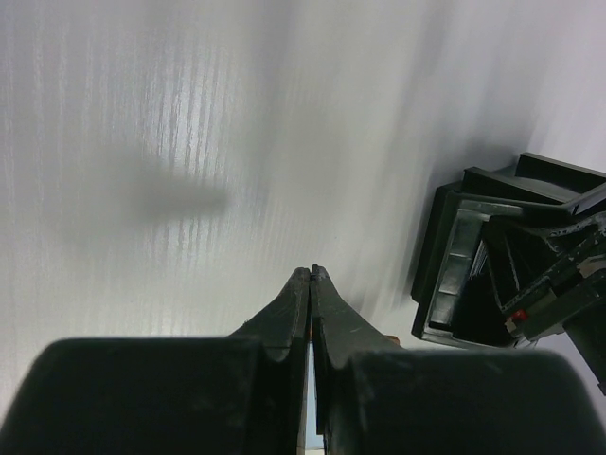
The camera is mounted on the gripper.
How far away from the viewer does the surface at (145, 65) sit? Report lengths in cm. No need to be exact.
12cm
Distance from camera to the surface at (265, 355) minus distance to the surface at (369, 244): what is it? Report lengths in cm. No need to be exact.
-21cm
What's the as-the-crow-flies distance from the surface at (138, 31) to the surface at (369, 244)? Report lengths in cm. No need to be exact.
18cm
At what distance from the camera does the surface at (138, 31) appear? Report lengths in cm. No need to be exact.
12cm
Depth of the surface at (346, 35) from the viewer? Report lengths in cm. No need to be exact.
17cm
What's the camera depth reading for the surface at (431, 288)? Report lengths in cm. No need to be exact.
28cm
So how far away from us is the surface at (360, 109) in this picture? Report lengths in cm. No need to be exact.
19cm
